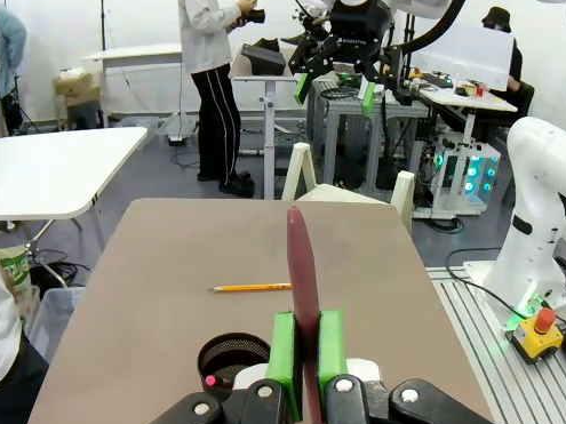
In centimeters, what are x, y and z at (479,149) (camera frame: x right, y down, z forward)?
(139.4, -46.0, 271.1)

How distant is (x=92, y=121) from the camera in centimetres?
370.9

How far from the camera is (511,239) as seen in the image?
2.530 ft

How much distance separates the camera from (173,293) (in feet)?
2.13

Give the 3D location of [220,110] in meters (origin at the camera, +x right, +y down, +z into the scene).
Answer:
(-0.403, -0.646, 2.568)

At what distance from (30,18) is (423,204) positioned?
4.17 m

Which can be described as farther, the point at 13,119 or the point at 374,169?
the point at 13,119

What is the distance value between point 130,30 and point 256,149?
177.5cm

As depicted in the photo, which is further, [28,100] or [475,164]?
[28,100]

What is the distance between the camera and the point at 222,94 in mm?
2528

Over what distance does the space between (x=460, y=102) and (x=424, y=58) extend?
0.52m

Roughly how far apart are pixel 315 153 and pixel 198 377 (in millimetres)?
2638

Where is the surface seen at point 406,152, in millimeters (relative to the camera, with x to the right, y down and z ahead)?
(865, -424, 2817)

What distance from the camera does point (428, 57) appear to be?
8.535 ft

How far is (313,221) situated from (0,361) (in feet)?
2.17

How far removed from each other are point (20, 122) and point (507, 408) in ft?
12.37

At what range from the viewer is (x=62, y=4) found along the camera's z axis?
3.40 metres

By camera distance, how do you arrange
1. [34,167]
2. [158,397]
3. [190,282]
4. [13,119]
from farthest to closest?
[13,119] → [34,167] → [190,282] → [158,397]

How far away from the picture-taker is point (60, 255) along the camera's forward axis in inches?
88.11

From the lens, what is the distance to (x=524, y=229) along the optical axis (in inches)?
28.76

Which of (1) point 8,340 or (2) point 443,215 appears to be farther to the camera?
(2) point 443,215

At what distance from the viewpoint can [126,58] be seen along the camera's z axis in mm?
3374

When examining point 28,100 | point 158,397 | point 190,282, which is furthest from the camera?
point 28,100
